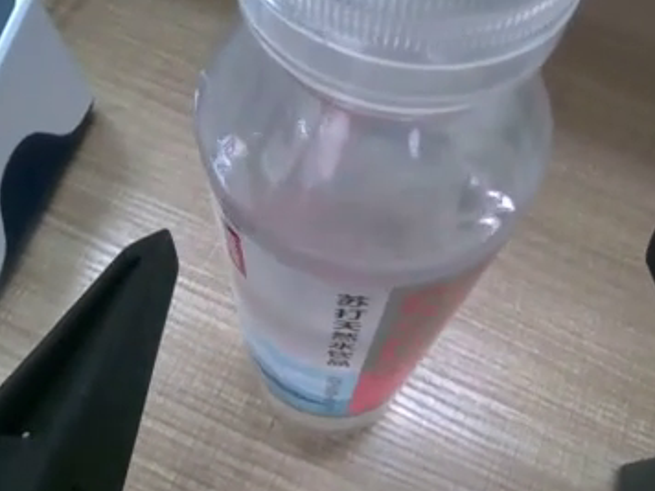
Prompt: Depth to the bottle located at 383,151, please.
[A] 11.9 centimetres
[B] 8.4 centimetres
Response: B

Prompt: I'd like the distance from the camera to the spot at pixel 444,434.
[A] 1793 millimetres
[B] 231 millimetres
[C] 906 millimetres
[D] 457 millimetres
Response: B

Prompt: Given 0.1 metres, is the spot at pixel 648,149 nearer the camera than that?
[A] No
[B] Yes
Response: A

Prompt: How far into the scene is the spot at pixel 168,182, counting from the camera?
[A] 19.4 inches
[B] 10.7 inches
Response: B

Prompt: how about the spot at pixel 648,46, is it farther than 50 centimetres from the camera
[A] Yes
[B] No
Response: B

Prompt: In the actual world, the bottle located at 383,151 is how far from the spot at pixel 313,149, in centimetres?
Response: 1.0 centimetres.

